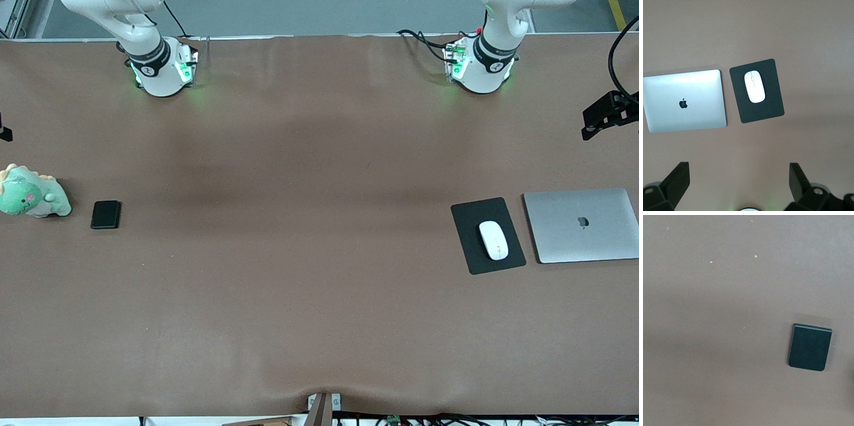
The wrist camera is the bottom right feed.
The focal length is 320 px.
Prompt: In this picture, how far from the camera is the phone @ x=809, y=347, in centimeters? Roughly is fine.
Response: 61 cm

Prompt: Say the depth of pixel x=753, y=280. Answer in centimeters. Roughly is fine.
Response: 61 cm

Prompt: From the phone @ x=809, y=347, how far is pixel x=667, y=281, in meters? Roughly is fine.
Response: 0.30 m

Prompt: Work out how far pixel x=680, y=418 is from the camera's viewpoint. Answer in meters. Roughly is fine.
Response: 0.68 m

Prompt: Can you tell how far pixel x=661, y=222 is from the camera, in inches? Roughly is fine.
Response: 24 in

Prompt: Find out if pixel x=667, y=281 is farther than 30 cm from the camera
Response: yes

